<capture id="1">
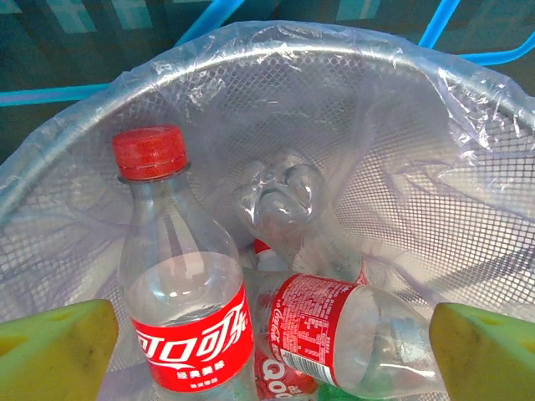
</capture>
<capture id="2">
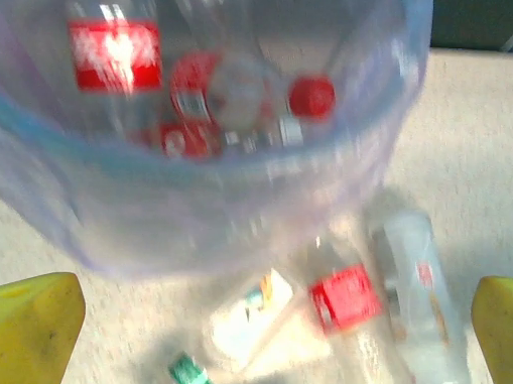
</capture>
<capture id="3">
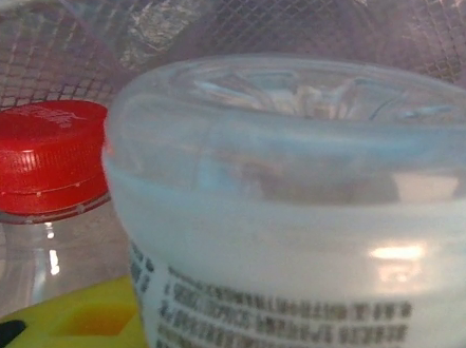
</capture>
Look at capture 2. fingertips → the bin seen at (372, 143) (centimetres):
10.9
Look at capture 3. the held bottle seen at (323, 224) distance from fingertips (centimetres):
4.4
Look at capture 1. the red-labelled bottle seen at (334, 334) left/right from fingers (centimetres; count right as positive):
3.5
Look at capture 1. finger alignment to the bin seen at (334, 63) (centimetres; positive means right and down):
[2.9, -6.1]
